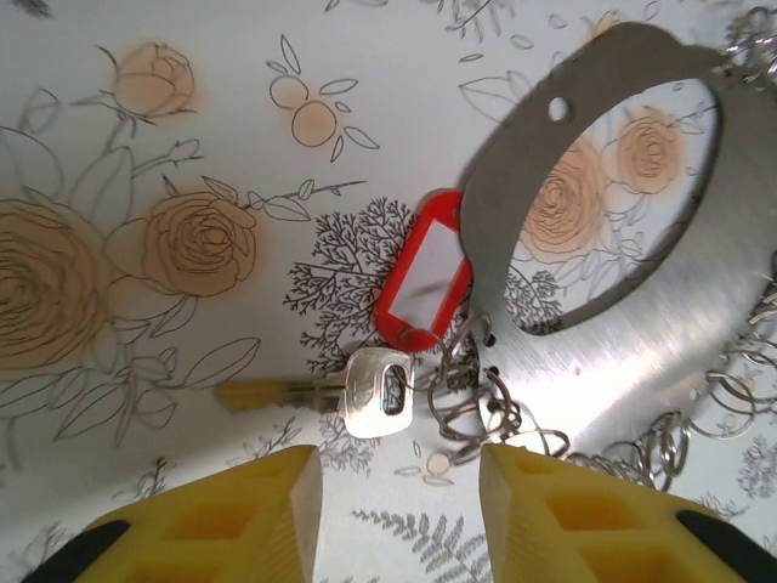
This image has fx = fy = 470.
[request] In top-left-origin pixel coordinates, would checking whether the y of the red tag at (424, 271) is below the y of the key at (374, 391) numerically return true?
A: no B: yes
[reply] B
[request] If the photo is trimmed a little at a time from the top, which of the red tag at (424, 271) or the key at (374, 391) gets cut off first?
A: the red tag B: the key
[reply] A
